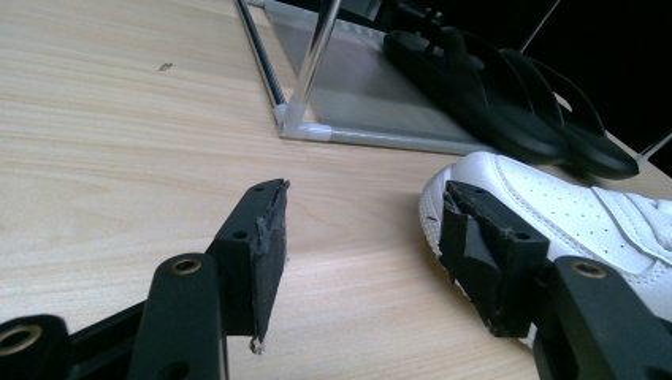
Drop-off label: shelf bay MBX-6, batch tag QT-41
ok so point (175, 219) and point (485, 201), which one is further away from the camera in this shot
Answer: point (175, 219)
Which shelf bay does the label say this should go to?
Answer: Shelf bay MBX-6
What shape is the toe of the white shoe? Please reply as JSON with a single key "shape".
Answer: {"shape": "rounded"}
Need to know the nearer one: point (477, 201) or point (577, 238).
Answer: point (477, 201)
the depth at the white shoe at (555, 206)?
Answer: 16.0 centimetres
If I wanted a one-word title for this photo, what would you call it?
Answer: Footwear
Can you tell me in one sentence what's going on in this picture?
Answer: A black two-fingered gripper is held over a light wood-grain surface with its right finger by a white shoe, while a pair of black sandals rests on a clear-framed rack behind.
